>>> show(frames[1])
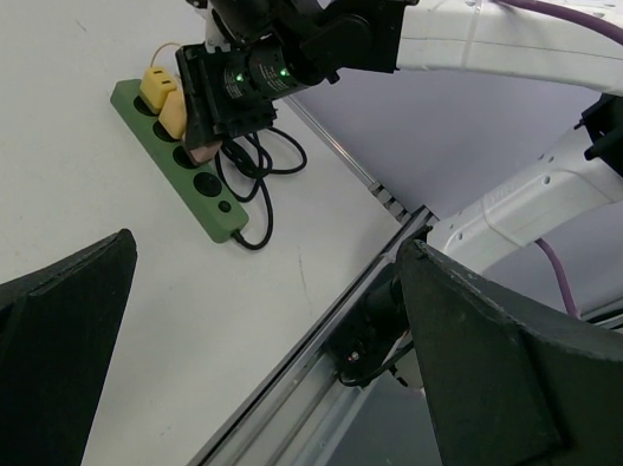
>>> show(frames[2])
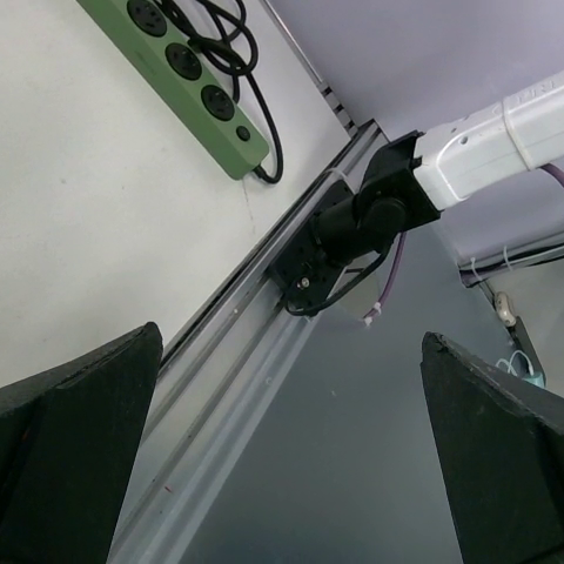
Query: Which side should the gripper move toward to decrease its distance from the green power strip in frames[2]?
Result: left
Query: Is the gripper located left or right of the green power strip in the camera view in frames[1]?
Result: right
